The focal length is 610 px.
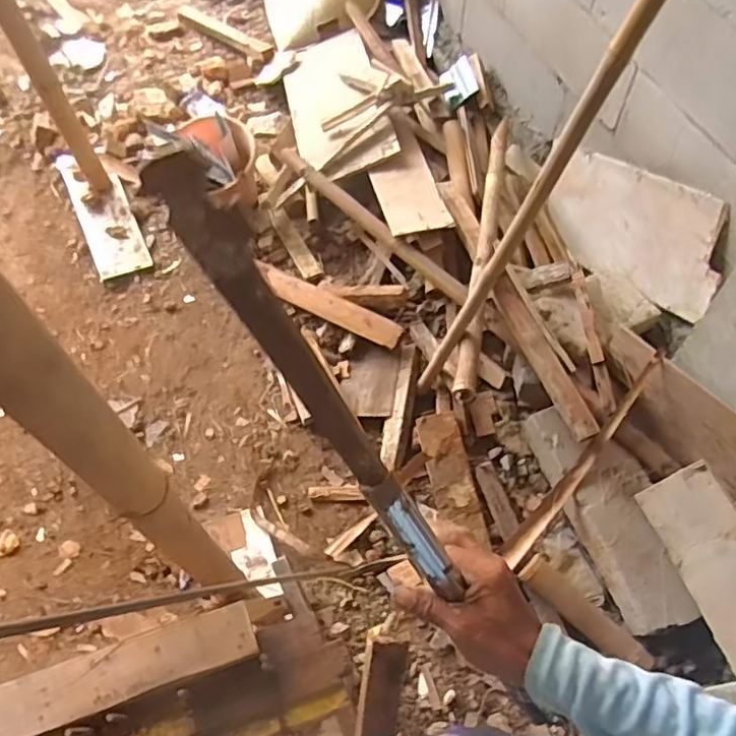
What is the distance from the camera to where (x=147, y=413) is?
1.718m

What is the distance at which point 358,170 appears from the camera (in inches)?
74.02

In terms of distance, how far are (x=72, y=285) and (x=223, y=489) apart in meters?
0.851

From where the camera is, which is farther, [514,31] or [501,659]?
[514,31]

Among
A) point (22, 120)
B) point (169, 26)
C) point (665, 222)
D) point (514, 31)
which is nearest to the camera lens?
point (665, 222)

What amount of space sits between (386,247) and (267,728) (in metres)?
1.387

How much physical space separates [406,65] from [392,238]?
85.8cm

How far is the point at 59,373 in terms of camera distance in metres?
0.460

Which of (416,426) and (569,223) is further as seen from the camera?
(569,223)

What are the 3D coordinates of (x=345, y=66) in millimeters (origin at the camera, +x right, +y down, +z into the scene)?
(-65, -991, 2229)

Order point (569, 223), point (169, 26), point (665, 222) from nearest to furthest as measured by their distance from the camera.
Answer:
point (665, 222) < point (569, 223) < point (169, 26)

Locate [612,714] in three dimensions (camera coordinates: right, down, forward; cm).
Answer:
(17.8, 25.1, 40.5)

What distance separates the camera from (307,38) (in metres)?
2.357

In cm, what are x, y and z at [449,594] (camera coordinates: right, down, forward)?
(6.4, 17.5, 45.3)

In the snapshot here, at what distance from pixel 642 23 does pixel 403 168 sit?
1074 millimetres

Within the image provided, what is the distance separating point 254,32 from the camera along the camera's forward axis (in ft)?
8.251

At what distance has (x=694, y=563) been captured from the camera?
1.200 meters

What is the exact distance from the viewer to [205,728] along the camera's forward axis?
61.5cm

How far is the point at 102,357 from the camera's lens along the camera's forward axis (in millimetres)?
1840

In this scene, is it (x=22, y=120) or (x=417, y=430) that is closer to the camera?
(x=417, y=430)

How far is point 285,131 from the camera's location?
2169 millimetres

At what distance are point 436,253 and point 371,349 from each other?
0.344 meters

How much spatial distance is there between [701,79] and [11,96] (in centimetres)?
220.6
